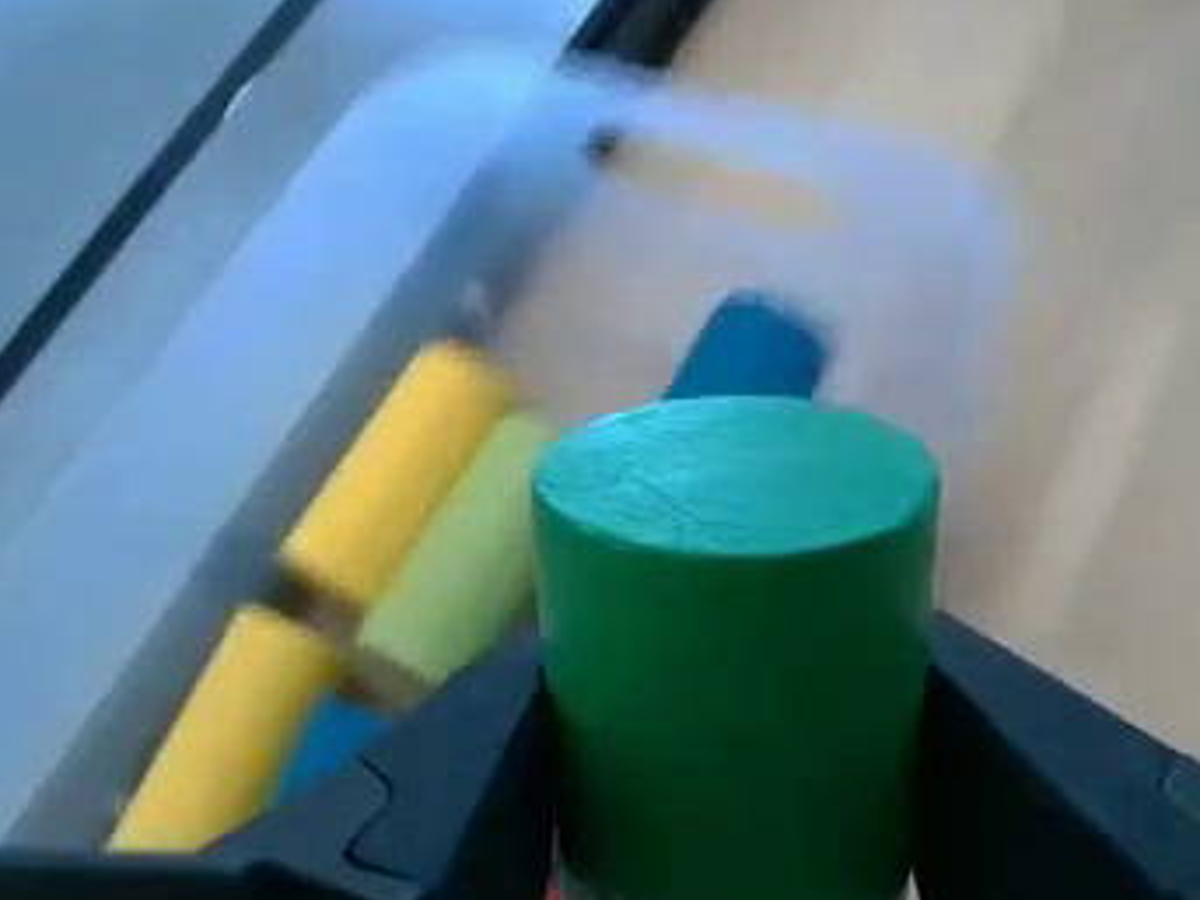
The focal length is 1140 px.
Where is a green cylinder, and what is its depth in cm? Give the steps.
Pixel: (736, 509)
Opposite edges: (561, 740), (911, 740)
Apparent size = 911 - 561 = 350 px
Actual size ≈ 2.6 cm
Distance = focal length · actual size / apparent size = 1140 · 2.6 / 350 = 8.5 cm
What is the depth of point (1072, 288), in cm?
26.7
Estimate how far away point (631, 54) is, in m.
0.329
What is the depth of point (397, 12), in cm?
177.6
